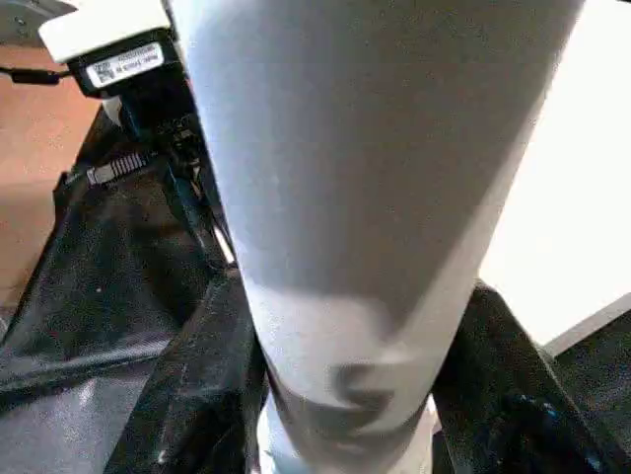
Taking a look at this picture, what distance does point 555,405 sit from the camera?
2.34 inches

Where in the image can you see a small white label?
(123,67)

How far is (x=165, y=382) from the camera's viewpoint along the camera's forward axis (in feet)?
0.21
